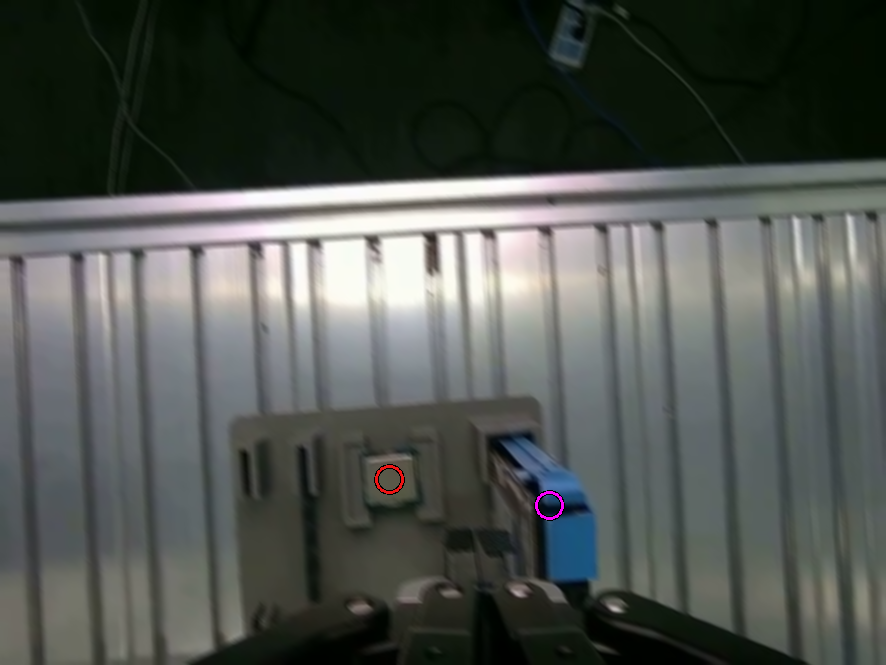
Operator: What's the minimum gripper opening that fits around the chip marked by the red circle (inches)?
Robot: 1.3
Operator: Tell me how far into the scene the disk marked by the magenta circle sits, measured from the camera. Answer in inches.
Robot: 8.7
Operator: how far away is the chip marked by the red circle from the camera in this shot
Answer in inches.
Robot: 13.9
